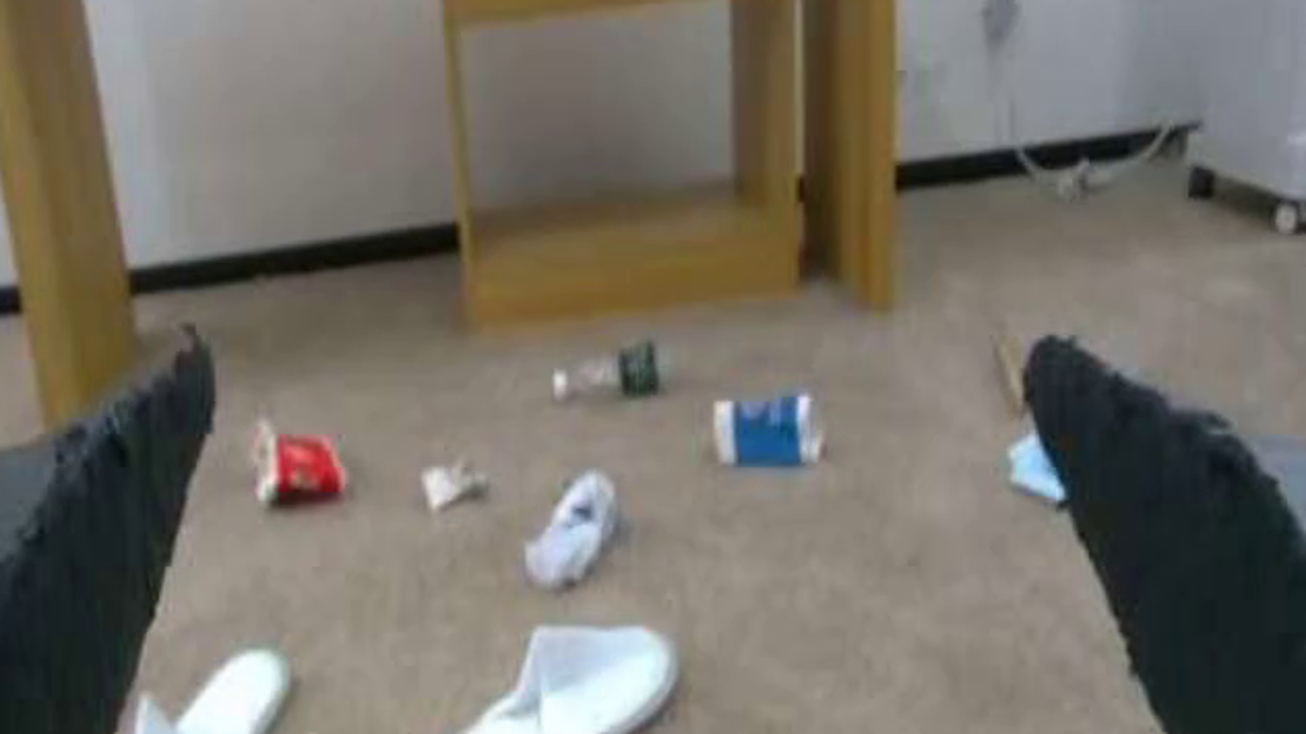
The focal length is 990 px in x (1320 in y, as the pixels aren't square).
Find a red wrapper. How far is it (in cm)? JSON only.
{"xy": [298, 470], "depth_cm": 123.3}
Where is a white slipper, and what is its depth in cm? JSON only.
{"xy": [594, 687], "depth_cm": 84.3}
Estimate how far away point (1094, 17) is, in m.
2.13
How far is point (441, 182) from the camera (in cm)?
211.4
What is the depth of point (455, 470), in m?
1.22
